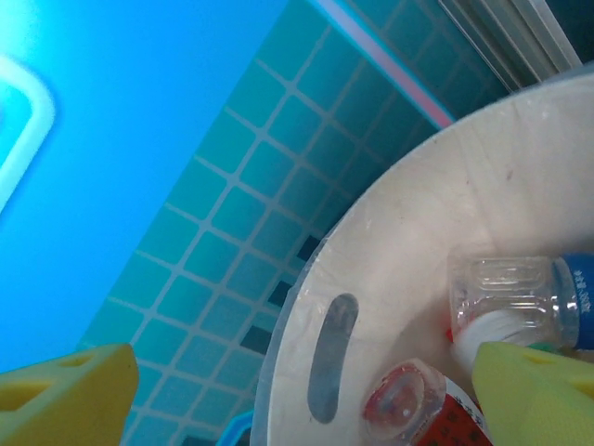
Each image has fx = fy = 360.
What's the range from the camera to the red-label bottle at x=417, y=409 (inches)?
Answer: 8
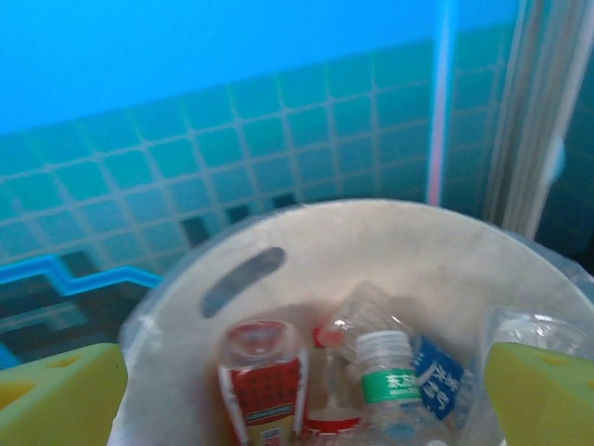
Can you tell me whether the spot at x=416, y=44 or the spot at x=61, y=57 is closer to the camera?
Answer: spot at x=61, y=57
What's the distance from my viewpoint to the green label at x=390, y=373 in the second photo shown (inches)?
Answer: 10
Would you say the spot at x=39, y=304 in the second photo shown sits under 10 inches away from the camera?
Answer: nope
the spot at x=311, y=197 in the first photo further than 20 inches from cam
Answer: nope
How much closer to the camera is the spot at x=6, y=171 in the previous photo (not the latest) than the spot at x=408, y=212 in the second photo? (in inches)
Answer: 3
